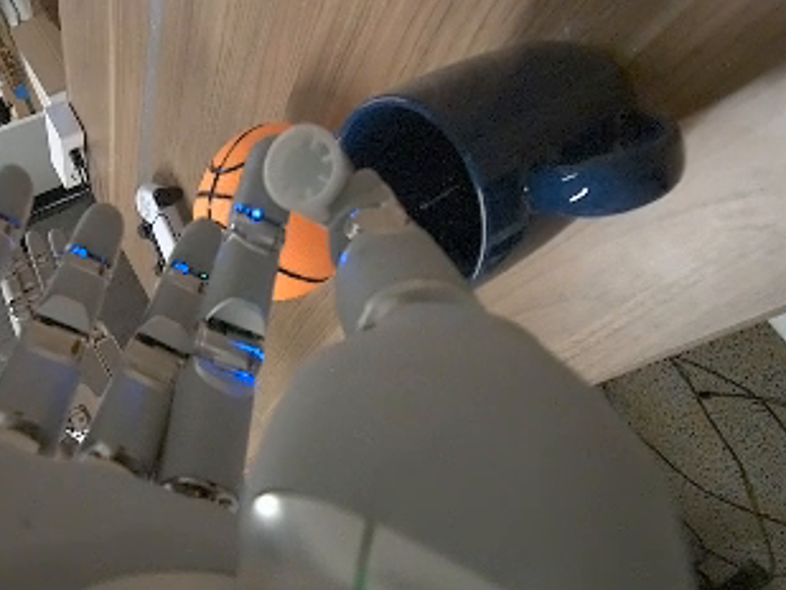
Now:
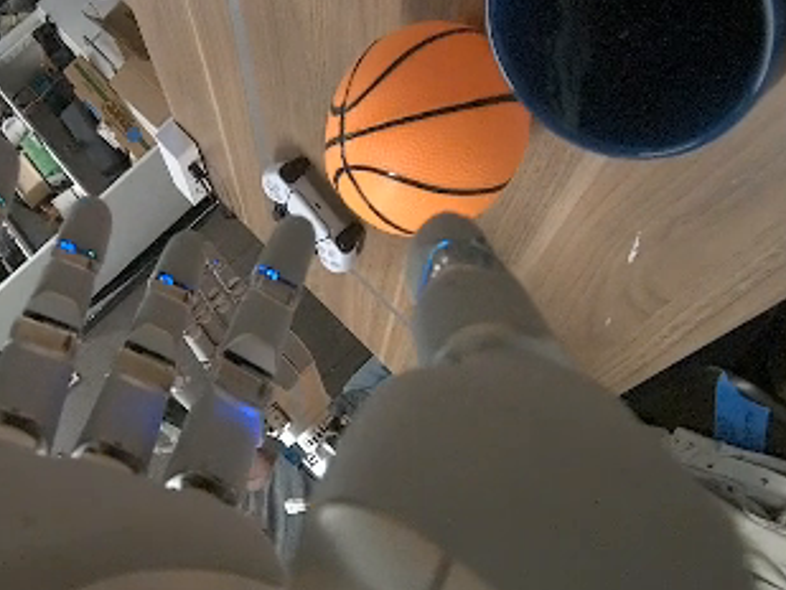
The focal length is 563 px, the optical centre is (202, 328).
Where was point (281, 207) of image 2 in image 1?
[147, 225]
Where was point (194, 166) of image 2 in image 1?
[76, 153]
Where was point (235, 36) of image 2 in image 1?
[147, 56]
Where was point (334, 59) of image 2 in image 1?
[226, 118]
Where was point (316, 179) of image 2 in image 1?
[184, 212]
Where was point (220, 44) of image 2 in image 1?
[131, 55]
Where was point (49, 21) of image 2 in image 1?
out of view
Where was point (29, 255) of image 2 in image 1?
out of view
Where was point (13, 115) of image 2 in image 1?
out of view
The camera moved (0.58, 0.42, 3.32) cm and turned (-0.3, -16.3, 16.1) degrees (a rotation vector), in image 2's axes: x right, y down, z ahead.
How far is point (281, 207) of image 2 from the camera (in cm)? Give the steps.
Same point in image 1: (147, 225)
Lens distortion: small, but non-square pixels can throw off triangulation
Depth ≈ 69.6 cm
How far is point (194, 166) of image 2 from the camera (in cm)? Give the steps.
Same point in image 1: (76, 153)
Lens distortion: small, but non-square pixels can throw off triangulation
Depth ≈ 99.7 cm
